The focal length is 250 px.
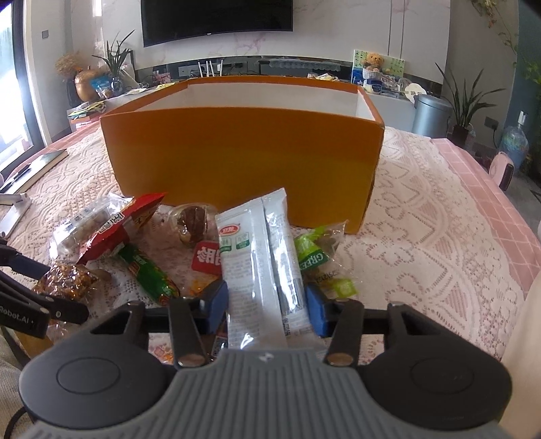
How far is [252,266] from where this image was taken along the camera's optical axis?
0.136m

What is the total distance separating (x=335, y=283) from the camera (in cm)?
14.4

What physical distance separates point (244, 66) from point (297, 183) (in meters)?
1.844

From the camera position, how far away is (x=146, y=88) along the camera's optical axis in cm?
168.7

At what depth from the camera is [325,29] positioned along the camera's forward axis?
4.361ft

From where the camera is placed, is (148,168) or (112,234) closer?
(112,234)

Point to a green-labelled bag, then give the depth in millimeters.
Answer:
(321, 260), 138 millimeters

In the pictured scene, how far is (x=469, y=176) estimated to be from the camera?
0.361 metres

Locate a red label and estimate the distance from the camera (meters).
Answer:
[206,258], 0.207 meters

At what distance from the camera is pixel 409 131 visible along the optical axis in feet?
4.770

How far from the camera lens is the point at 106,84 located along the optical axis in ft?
5.351

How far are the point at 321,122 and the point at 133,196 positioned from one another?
0.789 ft

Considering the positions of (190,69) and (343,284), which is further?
(190,69)

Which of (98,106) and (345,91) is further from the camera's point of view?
(98,106)

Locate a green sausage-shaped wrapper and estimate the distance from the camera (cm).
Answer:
(149, 277), 17.8 cm

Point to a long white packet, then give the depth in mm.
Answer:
(260, 267), 134 mm

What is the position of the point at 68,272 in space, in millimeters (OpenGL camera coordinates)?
(-184, -42, -179)

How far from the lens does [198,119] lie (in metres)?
0.200

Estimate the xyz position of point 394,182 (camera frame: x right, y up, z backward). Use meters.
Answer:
(0.180, 0.064, -0.326)

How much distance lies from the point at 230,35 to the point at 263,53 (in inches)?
11.52

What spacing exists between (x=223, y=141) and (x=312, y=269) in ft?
0.448
